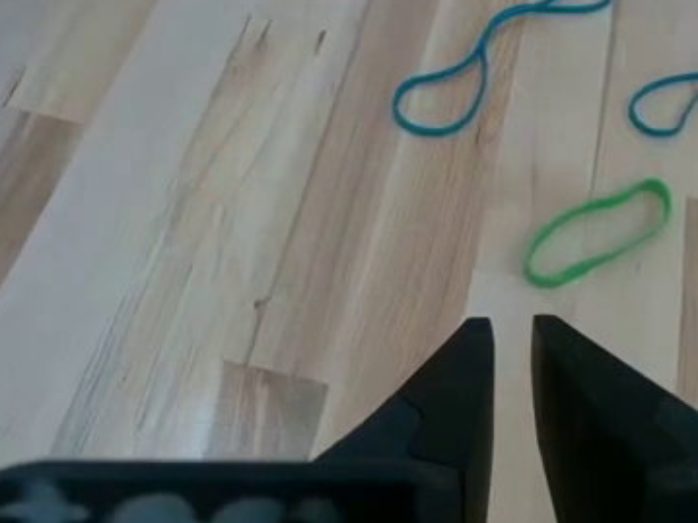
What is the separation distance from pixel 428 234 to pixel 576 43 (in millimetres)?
130

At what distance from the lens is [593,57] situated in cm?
29.2

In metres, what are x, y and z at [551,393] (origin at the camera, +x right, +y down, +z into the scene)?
(0.028, 0.019, 0.086)

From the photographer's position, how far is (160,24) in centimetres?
31.3

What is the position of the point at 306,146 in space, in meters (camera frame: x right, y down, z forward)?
(-0.018, -0.050, 0.282)

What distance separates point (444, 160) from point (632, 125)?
92 mm

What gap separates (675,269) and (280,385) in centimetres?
16.7

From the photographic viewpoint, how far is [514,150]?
0.901ft

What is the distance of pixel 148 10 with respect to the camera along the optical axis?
0.317 m

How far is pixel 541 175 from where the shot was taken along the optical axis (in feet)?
0.882

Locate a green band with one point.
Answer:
[599, 234]

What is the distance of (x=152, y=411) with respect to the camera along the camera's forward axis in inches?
9.60

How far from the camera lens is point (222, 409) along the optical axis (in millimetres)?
242

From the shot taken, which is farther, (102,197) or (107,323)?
(102,197)

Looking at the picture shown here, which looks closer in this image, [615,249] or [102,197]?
[615,249]

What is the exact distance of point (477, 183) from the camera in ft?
0.885

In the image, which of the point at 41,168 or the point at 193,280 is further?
the point at 41,168

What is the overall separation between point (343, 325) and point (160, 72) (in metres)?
0.148
